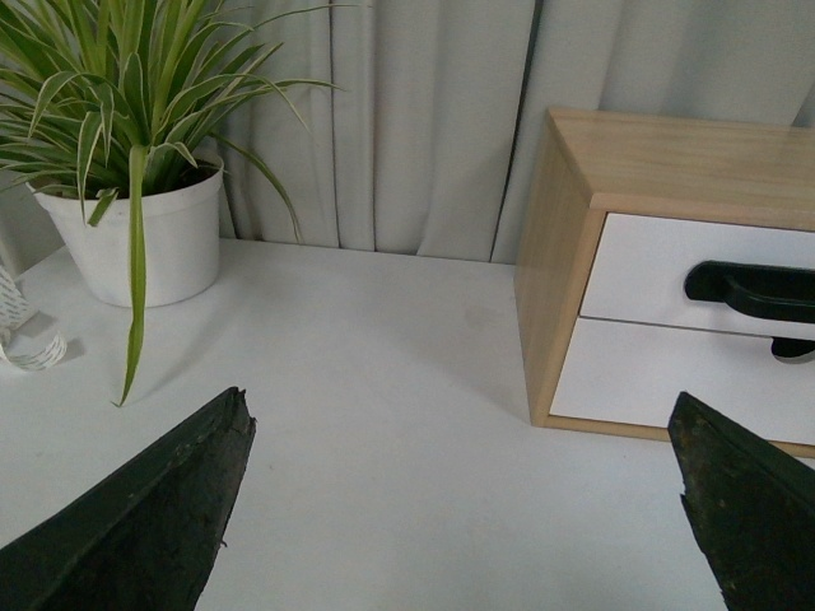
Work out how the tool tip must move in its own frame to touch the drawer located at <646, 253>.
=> right: 6.0 in, down: 2.7 in, forward: 9.3 in
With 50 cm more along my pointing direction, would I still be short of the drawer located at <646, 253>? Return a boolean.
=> false
